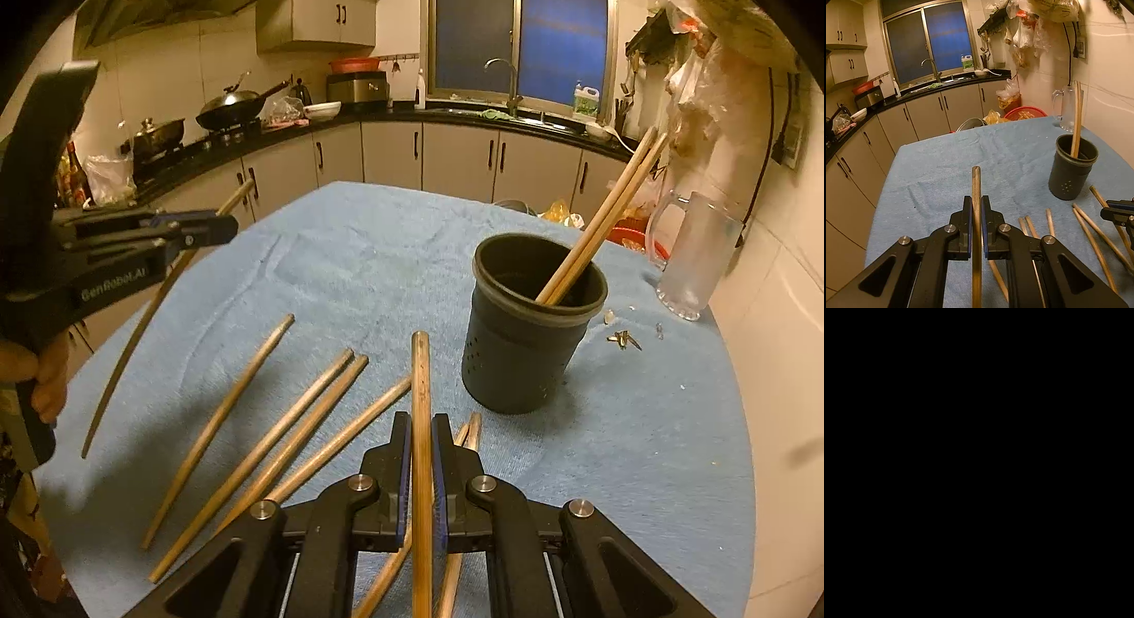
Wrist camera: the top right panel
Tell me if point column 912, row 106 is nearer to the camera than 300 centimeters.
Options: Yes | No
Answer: Yes
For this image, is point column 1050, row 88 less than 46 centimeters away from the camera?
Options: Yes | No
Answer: No
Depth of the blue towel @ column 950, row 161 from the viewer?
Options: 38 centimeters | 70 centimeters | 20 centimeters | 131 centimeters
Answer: 38 centimeters
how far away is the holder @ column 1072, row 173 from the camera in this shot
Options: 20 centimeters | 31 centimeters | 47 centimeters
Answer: 20 centimeters
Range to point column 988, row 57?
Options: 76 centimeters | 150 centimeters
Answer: 150 centimeters
